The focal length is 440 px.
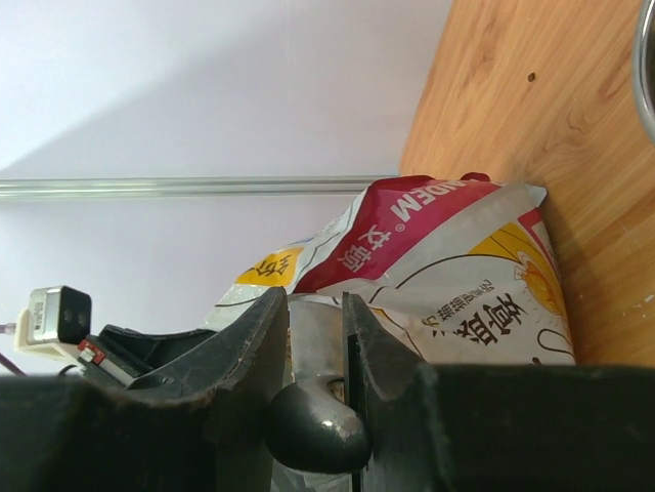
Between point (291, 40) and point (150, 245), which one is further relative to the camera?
point (150, 245)

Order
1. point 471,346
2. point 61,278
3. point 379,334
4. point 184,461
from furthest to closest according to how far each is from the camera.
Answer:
point 61,278, point 471,346, point 379,334, point 184,461

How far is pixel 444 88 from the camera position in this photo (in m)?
0.660

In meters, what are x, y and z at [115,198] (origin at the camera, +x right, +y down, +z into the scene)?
(-0.460, -0.103, 0.953)

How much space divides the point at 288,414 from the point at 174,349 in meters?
0.243

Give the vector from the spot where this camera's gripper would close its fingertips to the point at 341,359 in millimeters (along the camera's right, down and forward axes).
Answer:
(8, 14, -30)

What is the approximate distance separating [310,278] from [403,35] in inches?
20.49

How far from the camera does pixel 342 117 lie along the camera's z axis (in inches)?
32.44

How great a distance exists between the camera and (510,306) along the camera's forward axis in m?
0.287

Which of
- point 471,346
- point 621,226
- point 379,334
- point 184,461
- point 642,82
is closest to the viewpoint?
point 184,461

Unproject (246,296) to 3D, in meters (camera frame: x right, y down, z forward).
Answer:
(-0.059, 0.037, 0.319)

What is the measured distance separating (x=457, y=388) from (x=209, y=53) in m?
0.745

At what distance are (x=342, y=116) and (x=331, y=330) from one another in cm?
74.2

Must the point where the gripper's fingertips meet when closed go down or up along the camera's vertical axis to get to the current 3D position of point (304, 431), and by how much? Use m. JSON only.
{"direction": "down", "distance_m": 0.019}

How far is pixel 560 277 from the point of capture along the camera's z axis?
37.6cm

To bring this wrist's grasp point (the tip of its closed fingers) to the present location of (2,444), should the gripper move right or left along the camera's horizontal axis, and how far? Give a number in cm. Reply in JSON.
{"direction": "left", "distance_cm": 1.9}

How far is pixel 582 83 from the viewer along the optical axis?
1.126 feet

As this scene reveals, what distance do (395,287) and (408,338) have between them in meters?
0.051

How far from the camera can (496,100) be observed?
0.493m

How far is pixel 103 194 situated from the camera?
95.0 centimetres

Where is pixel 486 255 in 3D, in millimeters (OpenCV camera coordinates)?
(114, 7, 313)

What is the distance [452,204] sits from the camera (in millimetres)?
352

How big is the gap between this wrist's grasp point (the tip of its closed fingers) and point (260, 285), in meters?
0.176

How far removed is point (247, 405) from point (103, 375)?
0.255 meters

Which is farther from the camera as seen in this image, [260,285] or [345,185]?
[345,185]

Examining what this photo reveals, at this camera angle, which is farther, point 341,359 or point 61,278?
point 61,278

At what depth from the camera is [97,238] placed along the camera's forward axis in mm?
910
